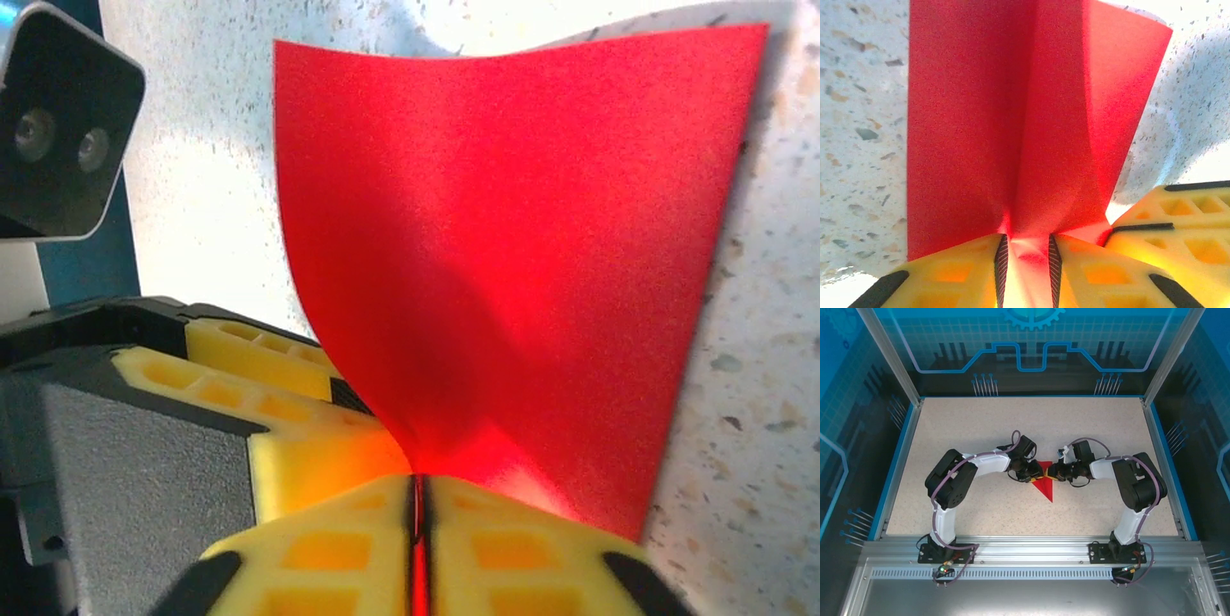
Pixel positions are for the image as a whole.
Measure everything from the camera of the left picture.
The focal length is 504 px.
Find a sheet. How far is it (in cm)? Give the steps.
Pixel: (513, 257)
Edges: (519, 54), (535, 497)
Size in the image = √((535 − 519)² + (497 − 54)²) = 443 px
Physical size ≈ 8.1 cm
Distance = focal length × physical size ÷ size in the image = 504 × 8.1 ÷ 443 = 9.2 cm
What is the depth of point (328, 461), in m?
0.093
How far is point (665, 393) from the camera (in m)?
0.075
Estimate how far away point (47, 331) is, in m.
0.107
